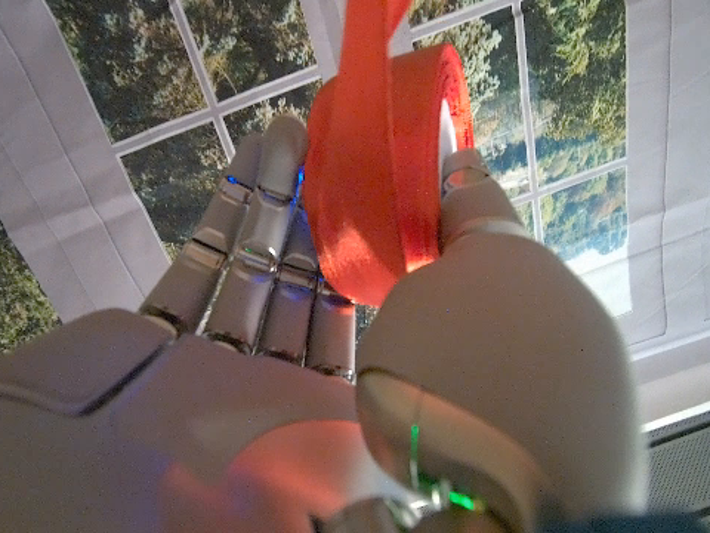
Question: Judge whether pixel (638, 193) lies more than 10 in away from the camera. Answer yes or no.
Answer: Yes

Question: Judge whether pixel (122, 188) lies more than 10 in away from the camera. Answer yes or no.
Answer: Yes

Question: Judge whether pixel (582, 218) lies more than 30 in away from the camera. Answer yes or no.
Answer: No

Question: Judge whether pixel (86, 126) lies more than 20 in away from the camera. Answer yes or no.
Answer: No

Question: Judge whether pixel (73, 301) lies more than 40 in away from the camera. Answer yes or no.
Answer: No

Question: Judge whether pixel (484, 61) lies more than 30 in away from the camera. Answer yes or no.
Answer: No

